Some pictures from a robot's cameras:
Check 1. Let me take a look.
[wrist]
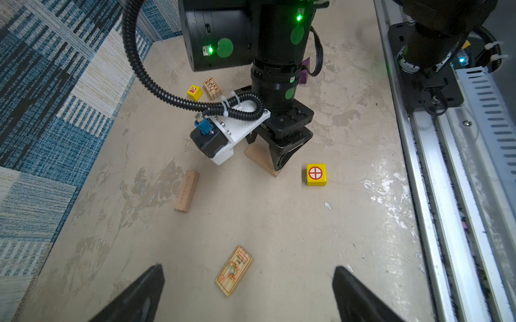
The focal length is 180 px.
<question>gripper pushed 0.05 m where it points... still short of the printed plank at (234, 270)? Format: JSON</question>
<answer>{"estimate": true}</answer>
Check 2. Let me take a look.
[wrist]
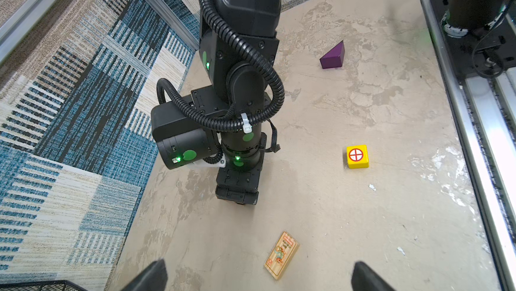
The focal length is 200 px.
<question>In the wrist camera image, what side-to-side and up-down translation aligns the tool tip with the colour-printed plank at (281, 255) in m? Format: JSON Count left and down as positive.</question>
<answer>{"left_m": -0.038, "down_m": 0.204}</answer>
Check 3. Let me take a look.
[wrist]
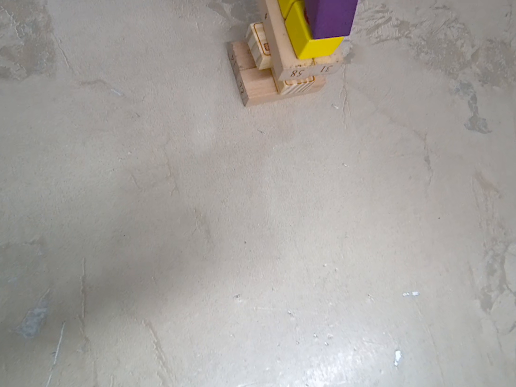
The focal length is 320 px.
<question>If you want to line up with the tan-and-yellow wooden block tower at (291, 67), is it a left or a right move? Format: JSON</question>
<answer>{"estimate": "right"}</answer>
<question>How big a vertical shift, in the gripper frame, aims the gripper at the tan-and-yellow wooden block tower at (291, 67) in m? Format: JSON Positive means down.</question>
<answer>{"down_m": -0.066}</answer>
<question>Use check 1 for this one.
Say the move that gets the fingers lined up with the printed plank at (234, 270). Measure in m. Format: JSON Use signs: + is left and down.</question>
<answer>{"left_m": 0.018, "down_m": 0.181}</answer>
